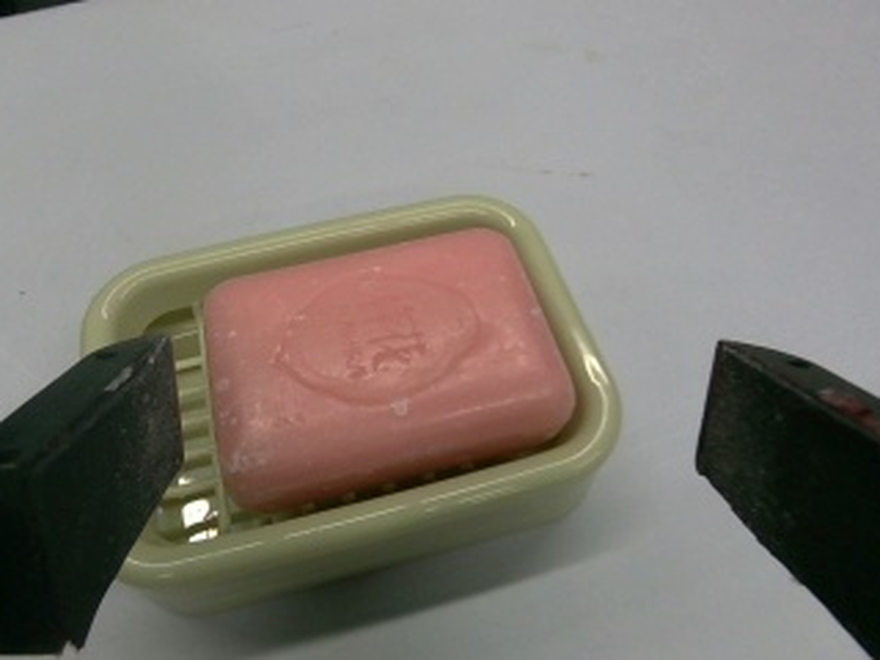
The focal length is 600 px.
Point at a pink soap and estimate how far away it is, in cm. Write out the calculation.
Pixel: (389, 378)
Edges: (213, 404), (549, 332)
Span in the image = sqrt((549 - 213)**2 + (404 - 332)**2) = 344 px
Actual span ~ 7.5 cm
Depth = focal length * actual span / span in the image = 600 * 7.5 / 344 = 13.1 cm
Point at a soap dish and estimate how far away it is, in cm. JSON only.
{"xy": [218, 556], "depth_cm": 12.1}
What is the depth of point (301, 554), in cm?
12.4
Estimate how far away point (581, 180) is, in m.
0.215
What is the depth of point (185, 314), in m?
0.167
